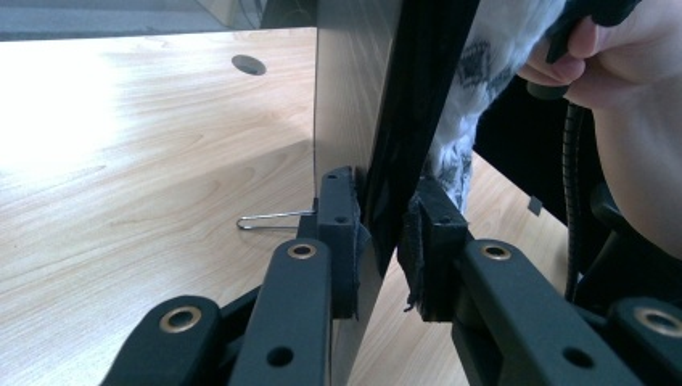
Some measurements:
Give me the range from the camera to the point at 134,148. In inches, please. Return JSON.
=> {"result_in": 12.8}
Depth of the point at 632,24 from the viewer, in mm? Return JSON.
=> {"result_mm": 160}
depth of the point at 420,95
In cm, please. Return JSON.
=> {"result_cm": 6.2}
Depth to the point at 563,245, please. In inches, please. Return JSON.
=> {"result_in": 20.4}
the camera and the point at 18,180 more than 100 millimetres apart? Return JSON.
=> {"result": true}
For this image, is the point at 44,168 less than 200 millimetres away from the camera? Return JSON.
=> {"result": false}
